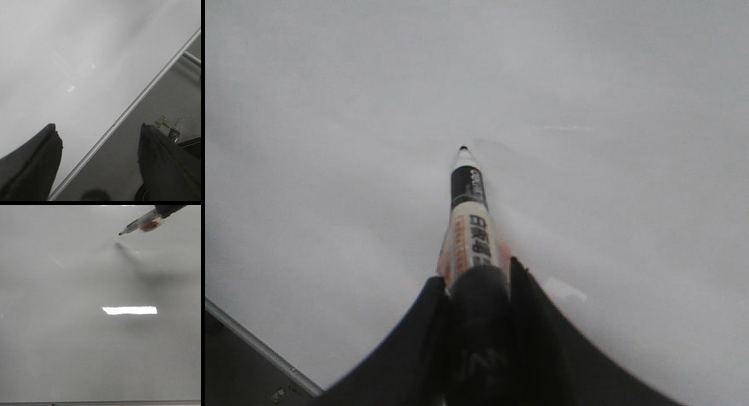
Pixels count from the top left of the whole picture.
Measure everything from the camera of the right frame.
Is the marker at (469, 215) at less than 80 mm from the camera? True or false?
false

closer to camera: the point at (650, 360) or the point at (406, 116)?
point at (650, 360)

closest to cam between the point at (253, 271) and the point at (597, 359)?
point at (597, 359)

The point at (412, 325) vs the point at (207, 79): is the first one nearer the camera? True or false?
true

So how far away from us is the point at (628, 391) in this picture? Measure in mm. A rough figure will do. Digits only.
64

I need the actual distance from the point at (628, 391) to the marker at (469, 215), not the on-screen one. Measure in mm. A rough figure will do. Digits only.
100

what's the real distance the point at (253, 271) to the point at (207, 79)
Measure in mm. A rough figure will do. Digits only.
168

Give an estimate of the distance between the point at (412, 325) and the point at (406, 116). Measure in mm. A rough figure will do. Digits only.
195

